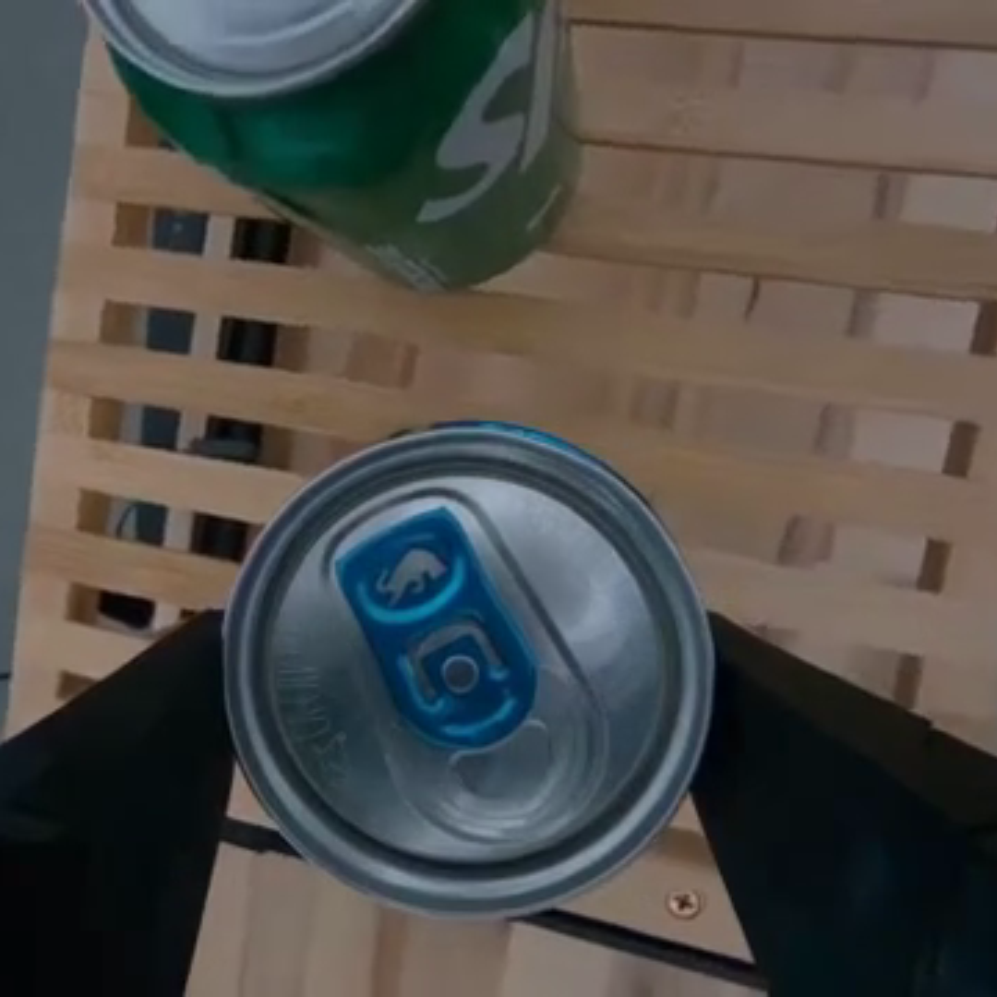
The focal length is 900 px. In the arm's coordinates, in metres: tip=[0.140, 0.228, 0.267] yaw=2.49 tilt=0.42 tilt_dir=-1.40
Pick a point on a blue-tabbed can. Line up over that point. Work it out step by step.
Blue-tabbed can: at (466, 666)
Spot straight below the gripper: (479, 662)
Gap right in the picture ≈ 0.002 m
Gap up in the picture ≈ 0.003 m
Picture right, in the arm's axes = (cos(yaw), sin(yaw)) = (cos(2.49), sin(2.49)) = (-0.795, 0.606)
Picture up, in the arm's axes = (-sin(yaw), cos(yaw)) = (-0.606, -0.795)
Move = gap right × picture right + gap up × picture up = 0.002 × (-0.795, 0.606) + 0.003 × (-0.606, -0.795) = (-0.003, -0.001) m
New position = tip + move = (0.140, 0.228) + (-0.003, -0.001) = (0.137, 0.227) m
Distance to move = √((-0.003)² + (-0.001)²) = 0.003 m
Lined up to begin with (within 0.02 m)? 0.003 < 0.02, so yes
